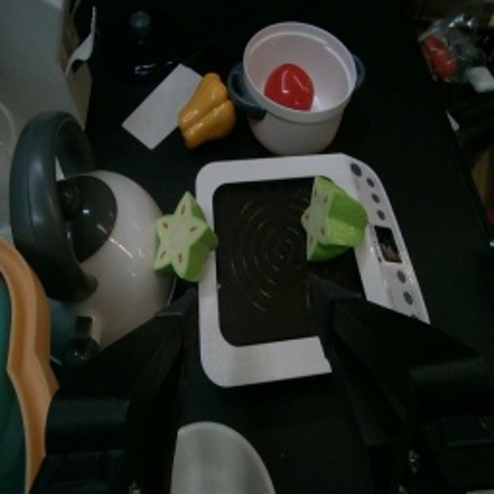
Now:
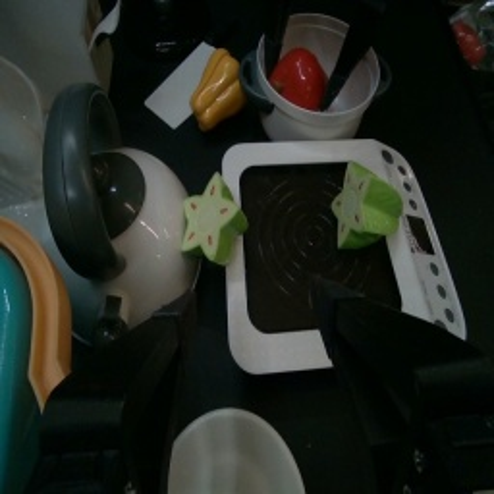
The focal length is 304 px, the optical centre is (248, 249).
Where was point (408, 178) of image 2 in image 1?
[376, 190]
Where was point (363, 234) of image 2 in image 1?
[330, 246]
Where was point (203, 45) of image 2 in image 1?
[180, 66]
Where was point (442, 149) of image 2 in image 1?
[411, 160]
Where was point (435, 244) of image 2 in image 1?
[402, 252]
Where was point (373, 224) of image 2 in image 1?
[338, 237]
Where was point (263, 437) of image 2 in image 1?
[236, 448]
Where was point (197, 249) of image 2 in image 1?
[169, 267]
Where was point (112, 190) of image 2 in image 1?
[85, 212]
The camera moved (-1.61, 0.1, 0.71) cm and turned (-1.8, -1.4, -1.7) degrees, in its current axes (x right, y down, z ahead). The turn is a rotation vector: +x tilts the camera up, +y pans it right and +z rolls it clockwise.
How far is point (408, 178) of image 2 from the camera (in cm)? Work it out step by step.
In image 1: (376, 190)
Lens distortion: small, but non-square pixels can throw off triangulation
Depth by eye ≈ 27.7 cm
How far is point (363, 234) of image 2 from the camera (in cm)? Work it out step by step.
In image 1: (330, 246)
Lens distortion: small
With the camera's turn undone = (330, 246) rotated by (1.8, 1.4, 1.7) degrees = (338, 239)
Parallax in x = 338 - 363 = -25 px
Pixels from centre = 338 - 248 = 90 px
Depth = (focal length * move right - pixels from centre * move ahead) / parallax = (304 * (-1.61) - 90 * 0.71) / (-25) = (-489.44 - 63.9) / (-25) = -553.34 / (-25) = 22.1 cm
